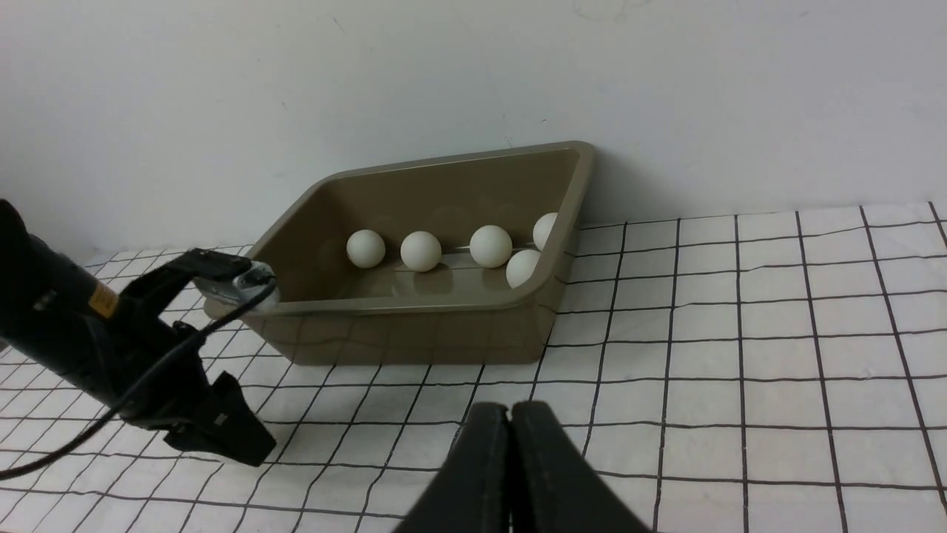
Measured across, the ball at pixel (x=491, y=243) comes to 4 cm.
